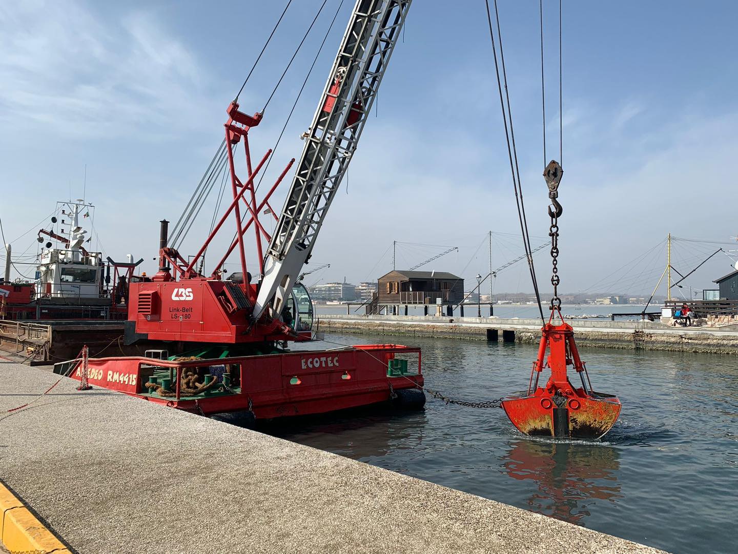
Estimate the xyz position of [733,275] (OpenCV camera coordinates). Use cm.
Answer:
(3570, -18, 5028)

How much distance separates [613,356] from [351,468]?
109 ft

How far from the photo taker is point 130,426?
26.4ft

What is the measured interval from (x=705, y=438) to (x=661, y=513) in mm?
6107

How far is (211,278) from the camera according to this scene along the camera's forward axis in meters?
15.2

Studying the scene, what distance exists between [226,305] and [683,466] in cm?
1158

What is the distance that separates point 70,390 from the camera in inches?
436

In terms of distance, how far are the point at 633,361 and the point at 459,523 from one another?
31.4 meters

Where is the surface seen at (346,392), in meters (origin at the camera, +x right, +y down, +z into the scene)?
(-0.64, 3.26, 14.47)

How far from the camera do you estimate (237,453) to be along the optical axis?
6594mm

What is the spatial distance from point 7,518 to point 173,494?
4.55 feet

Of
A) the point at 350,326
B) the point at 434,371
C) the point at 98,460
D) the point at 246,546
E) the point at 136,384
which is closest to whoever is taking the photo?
the point at 246,546

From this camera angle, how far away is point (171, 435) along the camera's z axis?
24.5 feet

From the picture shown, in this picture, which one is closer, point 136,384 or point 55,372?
point 136,384

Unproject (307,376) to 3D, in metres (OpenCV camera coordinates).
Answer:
(-1.64, 2.66, 13.78)

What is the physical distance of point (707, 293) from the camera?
55312mm

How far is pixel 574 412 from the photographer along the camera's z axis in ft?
38.5

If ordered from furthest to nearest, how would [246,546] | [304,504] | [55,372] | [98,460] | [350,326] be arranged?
1. [350,326]
2. [55,372]
3. [98,460]
4. [304,504]
5. [246,546]

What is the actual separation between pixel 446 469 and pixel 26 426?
7562 mm

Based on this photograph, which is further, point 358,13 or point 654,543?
point 358,13

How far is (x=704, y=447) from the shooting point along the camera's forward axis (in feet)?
40.8

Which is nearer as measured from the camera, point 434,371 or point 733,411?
point 733,411

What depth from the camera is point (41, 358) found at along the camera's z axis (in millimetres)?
17328
